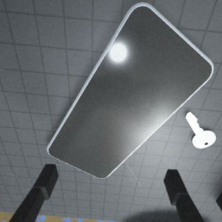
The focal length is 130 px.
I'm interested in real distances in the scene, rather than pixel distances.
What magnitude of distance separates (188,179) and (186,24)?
160 mm

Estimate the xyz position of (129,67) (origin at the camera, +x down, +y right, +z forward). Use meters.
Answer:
(-0.031, 0.013, 0.092)

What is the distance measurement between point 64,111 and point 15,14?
0.245ft

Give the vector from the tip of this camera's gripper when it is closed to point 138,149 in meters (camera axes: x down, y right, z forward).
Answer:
(-0.004, 0.029, 0.042)

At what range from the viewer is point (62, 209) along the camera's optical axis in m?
0.20

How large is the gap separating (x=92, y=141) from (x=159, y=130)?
0.06 metres

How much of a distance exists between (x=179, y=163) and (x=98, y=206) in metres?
0.13

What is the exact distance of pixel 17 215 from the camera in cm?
6.6

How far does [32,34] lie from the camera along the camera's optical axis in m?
0.09

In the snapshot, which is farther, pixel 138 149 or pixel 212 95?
pixel 138 149

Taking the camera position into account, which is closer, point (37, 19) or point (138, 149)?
point (37, 19)

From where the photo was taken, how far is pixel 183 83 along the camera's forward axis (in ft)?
0.31

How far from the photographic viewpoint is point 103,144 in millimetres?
125

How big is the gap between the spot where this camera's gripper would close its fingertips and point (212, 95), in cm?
10.2

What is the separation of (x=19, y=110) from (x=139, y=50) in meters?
0.12

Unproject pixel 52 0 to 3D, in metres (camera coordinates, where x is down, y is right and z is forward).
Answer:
(-0.070, -0.037, 0.084)

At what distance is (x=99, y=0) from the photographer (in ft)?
0.27

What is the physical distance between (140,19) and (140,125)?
0.08m

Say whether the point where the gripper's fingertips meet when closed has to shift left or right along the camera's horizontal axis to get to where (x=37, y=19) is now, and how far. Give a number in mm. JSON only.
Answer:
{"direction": "left", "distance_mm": 50}

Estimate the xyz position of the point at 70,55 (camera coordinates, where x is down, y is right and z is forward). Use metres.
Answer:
(-0.041, -0.030, 0.099)

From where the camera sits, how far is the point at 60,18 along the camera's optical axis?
0.290ft

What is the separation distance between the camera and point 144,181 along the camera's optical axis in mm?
160

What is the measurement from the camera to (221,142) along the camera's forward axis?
0.419 ft
